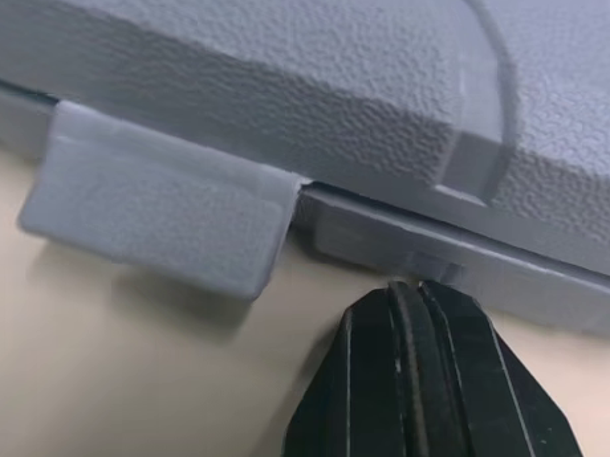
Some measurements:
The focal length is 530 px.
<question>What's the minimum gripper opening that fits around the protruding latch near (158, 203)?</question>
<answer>~1.8 centimetres</answer>
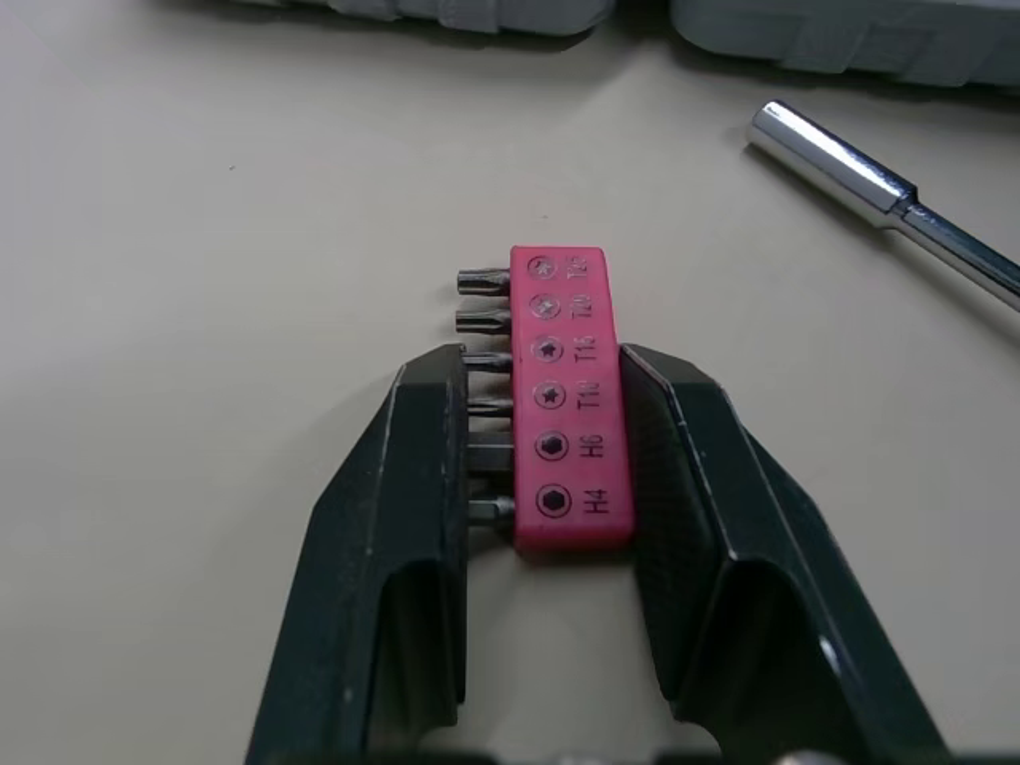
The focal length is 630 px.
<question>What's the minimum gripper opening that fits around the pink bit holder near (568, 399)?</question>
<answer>~1.5 centimetres</answer>
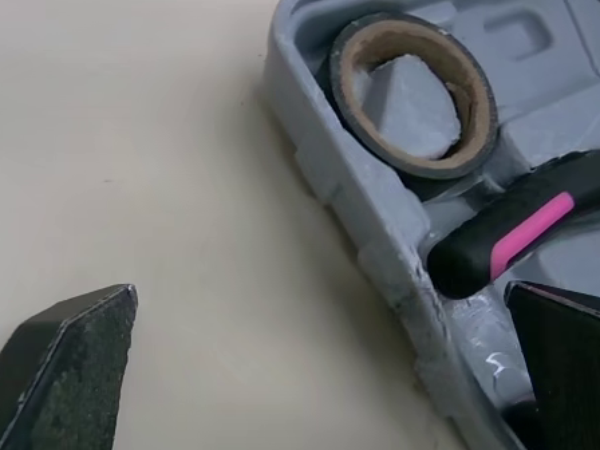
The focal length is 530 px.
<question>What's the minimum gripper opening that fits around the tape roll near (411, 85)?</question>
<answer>~4.1 centimetres</answer>
